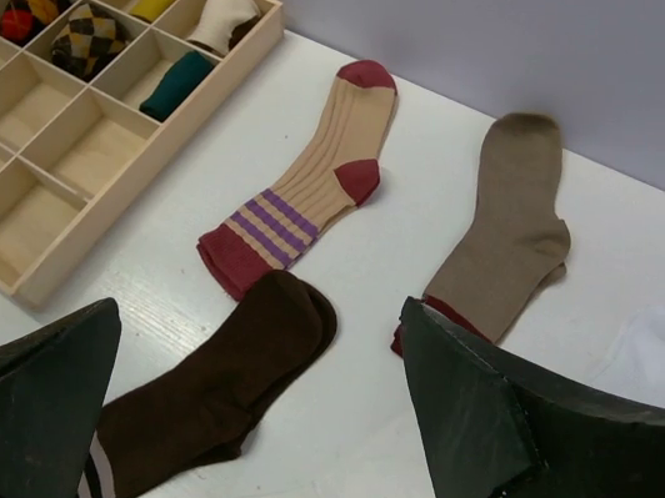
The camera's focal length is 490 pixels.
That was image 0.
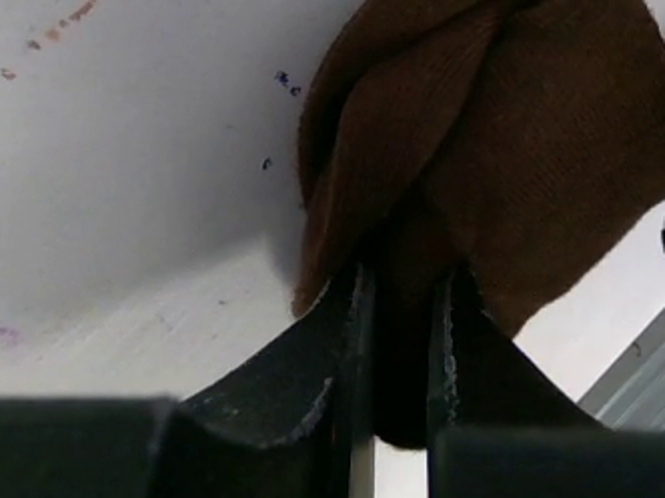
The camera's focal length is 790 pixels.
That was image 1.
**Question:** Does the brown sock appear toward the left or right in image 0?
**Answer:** left

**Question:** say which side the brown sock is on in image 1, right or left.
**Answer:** right

